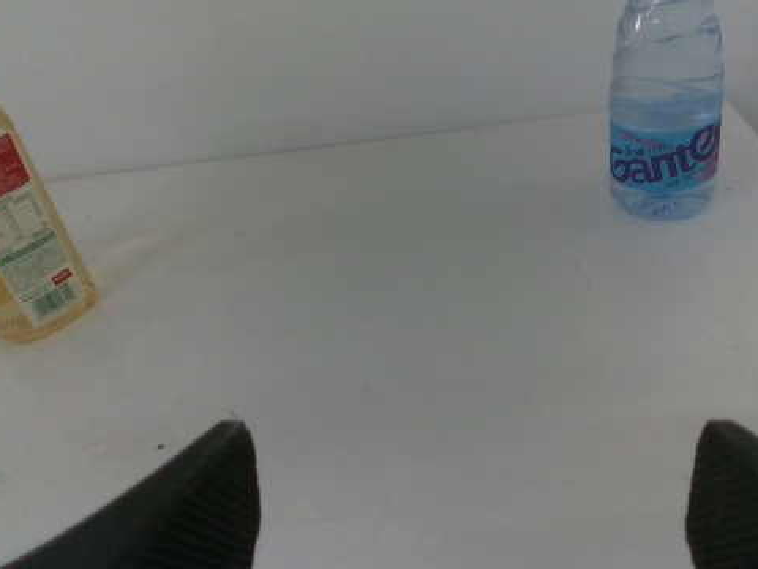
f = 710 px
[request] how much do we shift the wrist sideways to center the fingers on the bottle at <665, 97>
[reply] right: 4.9in
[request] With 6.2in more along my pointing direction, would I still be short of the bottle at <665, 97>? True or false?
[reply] true
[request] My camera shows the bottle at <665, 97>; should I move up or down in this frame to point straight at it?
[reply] up
